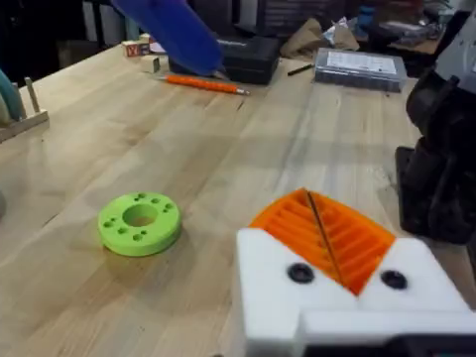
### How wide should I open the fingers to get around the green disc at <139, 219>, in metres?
0.085

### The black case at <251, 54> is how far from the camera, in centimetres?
77.6

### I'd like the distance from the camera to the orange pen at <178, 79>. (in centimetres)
75.7

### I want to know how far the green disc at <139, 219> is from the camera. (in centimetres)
41.1

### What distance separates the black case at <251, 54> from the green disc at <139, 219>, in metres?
0.510

